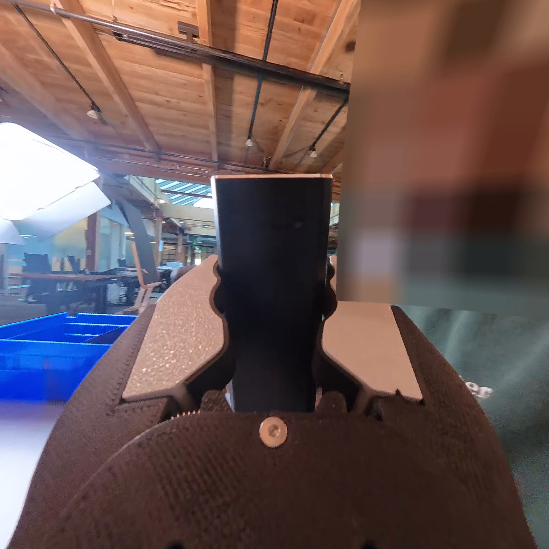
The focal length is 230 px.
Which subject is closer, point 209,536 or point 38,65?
point 209,536

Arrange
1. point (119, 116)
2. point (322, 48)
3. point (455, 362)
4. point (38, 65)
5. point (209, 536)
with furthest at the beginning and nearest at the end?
1. point (119, 116)
2. point (38, 65)
3. point (322, 48)
4. point (455, 362)
5. point (209, 536)

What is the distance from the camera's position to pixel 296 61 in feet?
8.84

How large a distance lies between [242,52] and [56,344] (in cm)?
345.4

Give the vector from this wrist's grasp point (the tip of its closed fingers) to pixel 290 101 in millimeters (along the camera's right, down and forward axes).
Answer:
(232, -2515, 3220)

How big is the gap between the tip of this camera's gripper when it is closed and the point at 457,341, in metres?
0.25

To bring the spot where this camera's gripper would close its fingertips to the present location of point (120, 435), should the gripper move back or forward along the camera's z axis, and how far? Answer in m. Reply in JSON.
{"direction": "back", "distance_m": 0.092}

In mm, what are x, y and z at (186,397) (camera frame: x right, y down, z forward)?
(-24, 34, 64)

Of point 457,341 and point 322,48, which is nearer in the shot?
point 457,341

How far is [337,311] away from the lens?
8.8cm

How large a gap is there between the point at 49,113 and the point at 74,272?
2556mm

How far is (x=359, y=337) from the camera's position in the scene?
0.254 ft

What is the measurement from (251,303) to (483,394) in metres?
0.24

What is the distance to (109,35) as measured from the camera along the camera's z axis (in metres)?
2.55

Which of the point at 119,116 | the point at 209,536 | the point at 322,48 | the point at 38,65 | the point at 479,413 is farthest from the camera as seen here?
the point at 119,116

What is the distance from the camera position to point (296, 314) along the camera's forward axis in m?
0.11

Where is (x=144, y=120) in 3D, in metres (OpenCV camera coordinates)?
(-2.267, -2.681, 4.018)

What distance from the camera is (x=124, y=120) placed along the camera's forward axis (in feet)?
13.14

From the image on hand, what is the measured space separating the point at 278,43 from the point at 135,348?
11.478 feet

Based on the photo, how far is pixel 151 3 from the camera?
85.91 inches

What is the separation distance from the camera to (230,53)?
7.307 feet

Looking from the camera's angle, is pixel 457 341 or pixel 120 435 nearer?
pixel 120 435

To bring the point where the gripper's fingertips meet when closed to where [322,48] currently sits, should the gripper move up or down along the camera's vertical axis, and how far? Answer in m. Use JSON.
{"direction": "up", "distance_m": 2.333}

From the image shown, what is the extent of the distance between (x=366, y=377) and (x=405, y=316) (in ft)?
0.11

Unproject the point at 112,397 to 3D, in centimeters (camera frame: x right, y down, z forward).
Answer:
(-4.2, 3.2, 6.0)

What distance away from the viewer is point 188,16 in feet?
7.42

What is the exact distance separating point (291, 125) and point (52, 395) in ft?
13.50
